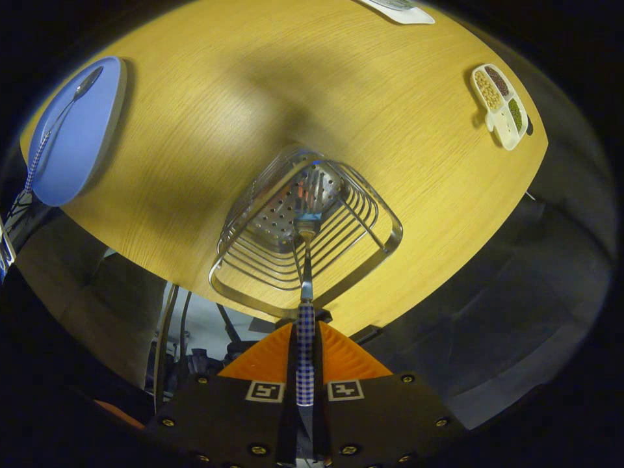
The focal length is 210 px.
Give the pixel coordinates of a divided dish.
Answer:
[502,106]

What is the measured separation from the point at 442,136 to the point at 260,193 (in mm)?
216

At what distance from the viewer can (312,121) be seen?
16.7 centimetres

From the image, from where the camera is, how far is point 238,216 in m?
0.195

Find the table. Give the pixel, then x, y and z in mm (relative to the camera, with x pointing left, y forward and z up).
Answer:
(212, 117), at (86, 146, 119)

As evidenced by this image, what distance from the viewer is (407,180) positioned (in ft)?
0.704

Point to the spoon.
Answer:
(56, 117)

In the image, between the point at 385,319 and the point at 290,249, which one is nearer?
the point at 290,249

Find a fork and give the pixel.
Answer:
(306, 305)

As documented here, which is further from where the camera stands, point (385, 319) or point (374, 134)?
point (385, 319)

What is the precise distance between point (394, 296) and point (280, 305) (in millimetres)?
190

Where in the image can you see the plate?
(81, 136)

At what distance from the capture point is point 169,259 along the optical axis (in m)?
0.214

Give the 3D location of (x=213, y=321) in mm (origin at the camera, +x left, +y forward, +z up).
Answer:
(578, 1057, -583)

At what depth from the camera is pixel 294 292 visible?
0.279 m

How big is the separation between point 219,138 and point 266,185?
68 millimetres

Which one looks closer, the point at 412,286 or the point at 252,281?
the point at 252,281

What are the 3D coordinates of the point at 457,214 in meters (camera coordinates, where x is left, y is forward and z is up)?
(-0.210, 0.255, 0.034)

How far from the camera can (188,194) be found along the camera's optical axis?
18.0 centimetres

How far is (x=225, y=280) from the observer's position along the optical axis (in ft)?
0.812

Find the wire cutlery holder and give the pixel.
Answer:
(251, 260)

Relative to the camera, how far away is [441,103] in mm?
163

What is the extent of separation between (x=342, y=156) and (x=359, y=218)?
0.078 m
